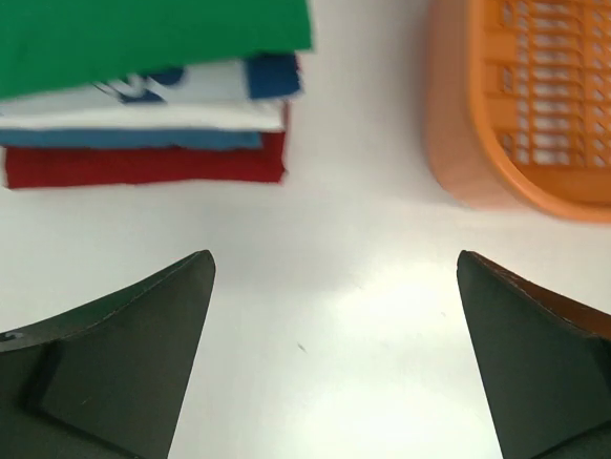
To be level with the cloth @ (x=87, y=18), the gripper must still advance 17.4 cm.
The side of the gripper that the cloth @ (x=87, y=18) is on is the left.
